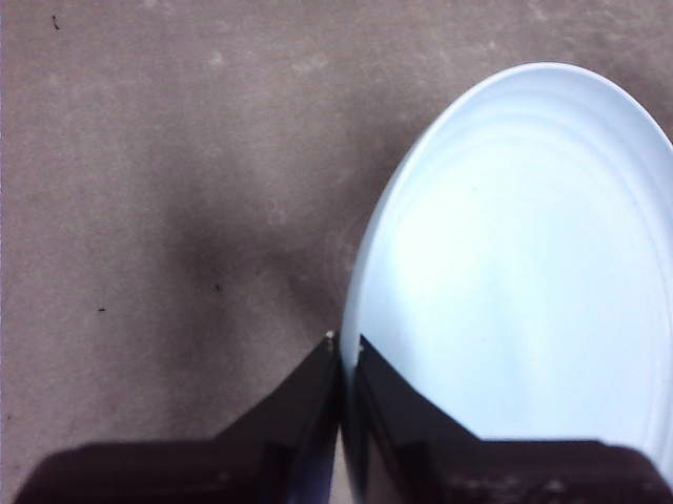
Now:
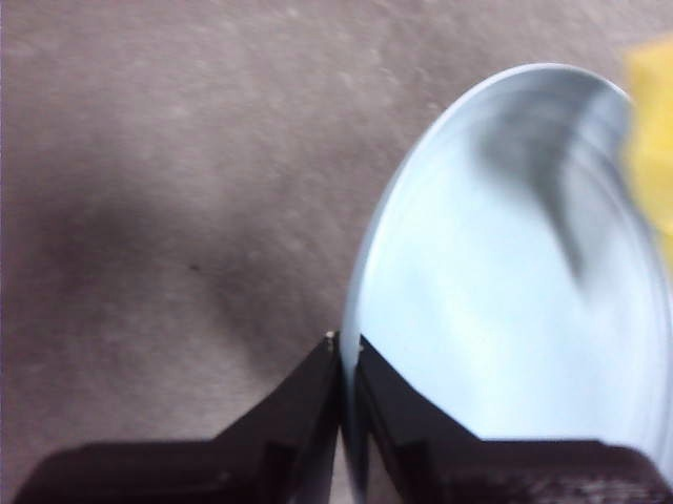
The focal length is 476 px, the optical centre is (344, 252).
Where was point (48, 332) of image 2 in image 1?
[311, 257]
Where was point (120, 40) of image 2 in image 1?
[368, 65]
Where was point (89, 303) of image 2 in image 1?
[337, 243]
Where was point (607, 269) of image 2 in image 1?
out of view
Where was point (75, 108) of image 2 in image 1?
[336, 110]
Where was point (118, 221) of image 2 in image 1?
[358, 190]
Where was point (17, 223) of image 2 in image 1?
[296, 183]
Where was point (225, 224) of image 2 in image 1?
hidden
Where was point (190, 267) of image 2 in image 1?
hidden
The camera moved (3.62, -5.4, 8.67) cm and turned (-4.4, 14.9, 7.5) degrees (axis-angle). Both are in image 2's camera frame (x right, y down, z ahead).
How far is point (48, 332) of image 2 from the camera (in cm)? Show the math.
Match in image 1: (311, 257)
Lens distortion: small
Without the rotation = (311, 257) rotated by (4.4, -14.9, -7.5) degrees = (180, 233)
Parallax in x = 180 - 48 = 132 px
Pixels from centre = 180 - 344 = -164 px
Depth = (focal length * move right - pixels from centre * move ahead) / parallax = (476 * 3.62 - (-164) * 8.67) / 132 = (1723.12 - (-1421.88)) / 132 = 3145 / 132 = 23.8 cm
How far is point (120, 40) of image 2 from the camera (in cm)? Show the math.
Match in image 1: (368, 65)
Lens distortion: small
Without the rotation = (368, 65) rotated by (4.4, -14.9, -7.5) degrees = (213, 22)
Parallax in x = 213 - 120 = 93 px
Pixels from centre = 213 - 344 = -131 px
Depth = (focal length * move right - pixels from centre * move ahead) / parallax = (476 * 3.62 - (-131) * 8.67) / 93 = (1723.12 - (-1135.77)) / 93 = 2858.89 / 93 = 30.7 cm
